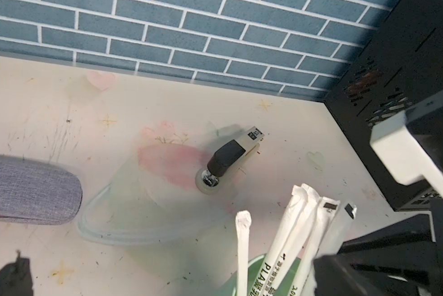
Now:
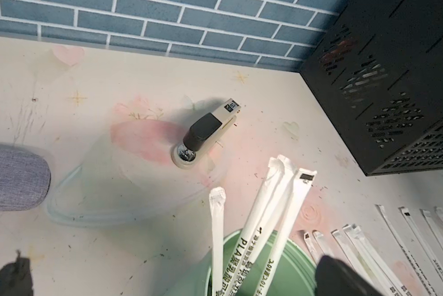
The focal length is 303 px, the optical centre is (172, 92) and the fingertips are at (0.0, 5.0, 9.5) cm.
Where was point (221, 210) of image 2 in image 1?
[247, 233]
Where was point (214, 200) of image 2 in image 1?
[240, 222]
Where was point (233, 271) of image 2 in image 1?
out of view
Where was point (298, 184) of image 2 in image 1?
[322, 213]
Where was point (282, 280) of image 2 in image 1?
out of view
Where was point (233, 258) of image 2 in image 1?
[257, 282]
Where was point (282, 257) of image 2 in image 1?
[305, 285]
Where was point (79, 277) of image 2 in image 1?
[105, 294]
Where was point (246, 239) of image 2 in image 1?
[270, 264]
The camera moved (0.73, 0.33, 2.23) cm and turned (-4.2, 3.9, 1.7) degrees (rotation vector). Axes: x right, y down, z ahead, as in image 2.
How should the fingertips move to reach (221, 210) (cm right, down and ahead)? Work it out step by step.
Same point in image 1: (247, 233)
Lens distortion: small
With the camera's turn undone = (247, 233) rotated by (4.2, -3.9, -1.7) degrees = (227, 203)
Shift in y = 203 - 210 = -7 px, too small to triangulate
Estimated depth ~ 18.8 cm
Right of the camera ~ 3.1 cm
Down from the camera ~ 6.8 cm
From the fingertips = (right, down, depth) - fingertips = (3.1, 6.8, 18.8) - (0.0, 5.0, 9.5) = (3.1, 1.8, 9.3) cm
Between the fingers? no
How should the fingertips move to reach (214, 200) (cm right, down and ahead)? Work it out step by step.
Same point in image 1: (240, 222)
Lens distortion: small
With the camera's turn undone = (240, 222) rotated by (4.2, -3.9, -1.7) degrees = (220, 193)
Shift in y = 193 - 200 = -7 px, too small to triangulate
Estimated depth ~ 18.6 cm
Right of the camera ~ 2.6 cm
Down from the camera ~ 6.2 cm
From the fingertips = (right, down, depth) - fingertips = (2.6, 6.2, 18.6) - (0.0, 5.0, 9.5) = (2.6, 1.2, 9.1) cm
Between the fingers? no
